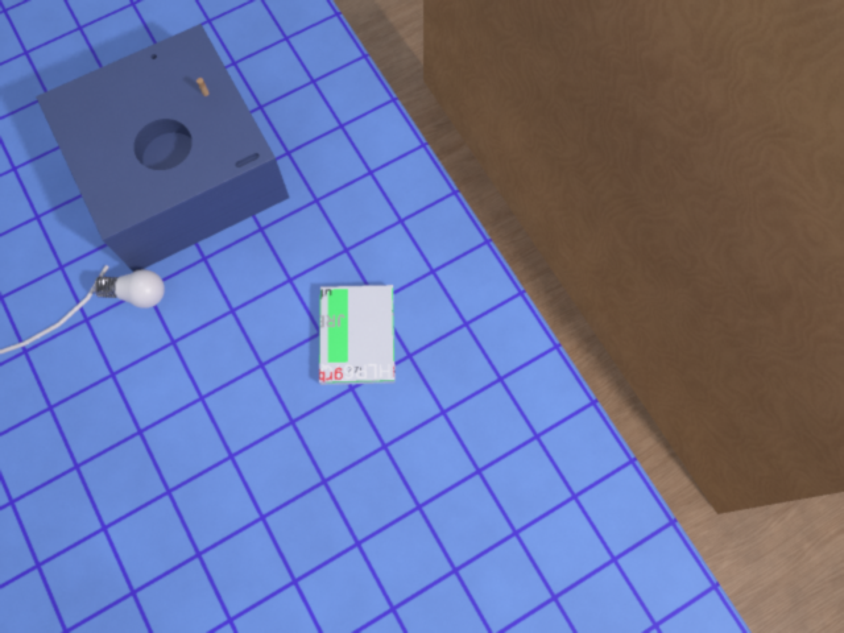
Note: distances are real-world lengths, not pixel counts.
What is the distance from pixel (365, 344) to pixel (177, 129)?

22.0 centimeters

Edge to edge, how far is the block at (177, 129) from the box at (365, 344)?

8.5 centimeters

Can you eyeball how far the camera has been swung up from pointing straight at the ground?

18°

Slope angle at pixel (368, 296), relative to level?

0°

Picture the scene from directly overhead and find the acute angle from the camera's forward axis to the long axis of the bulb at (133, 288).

87°

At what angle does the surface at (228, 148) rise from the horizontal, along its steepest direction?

0°

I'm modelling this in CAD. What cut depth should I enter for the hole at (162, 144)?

2.0 centimeters

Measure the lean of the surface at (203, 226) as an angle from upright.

0°

